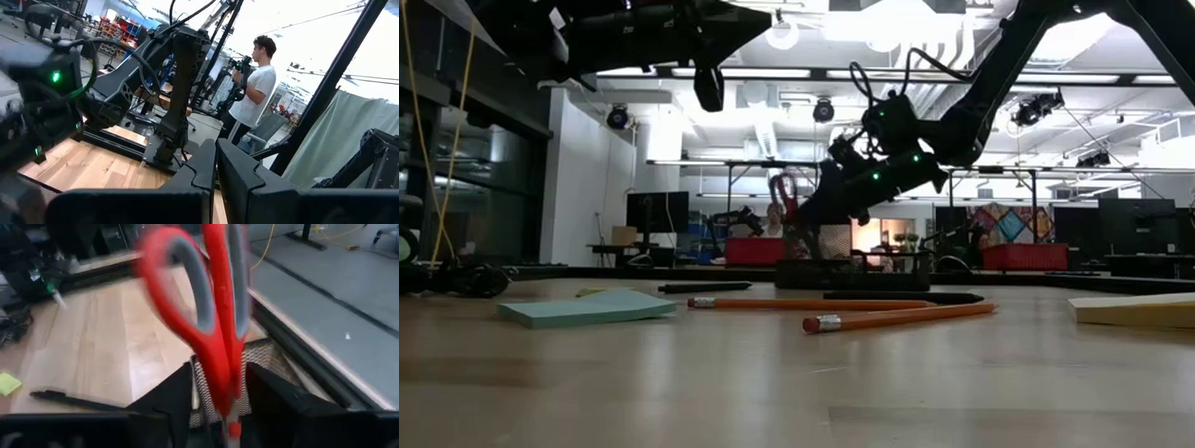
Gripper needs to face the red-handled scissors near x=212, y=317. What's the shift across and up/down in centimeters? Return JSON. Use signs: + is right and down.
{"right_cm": -0.7, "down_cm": -3.3}
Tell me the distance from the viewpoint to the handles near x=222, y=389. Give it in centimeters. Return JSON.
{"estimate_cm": 9.1}
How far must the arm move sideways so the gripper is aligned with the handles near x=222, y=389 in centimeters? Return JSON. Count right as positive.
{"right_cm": -0.2}
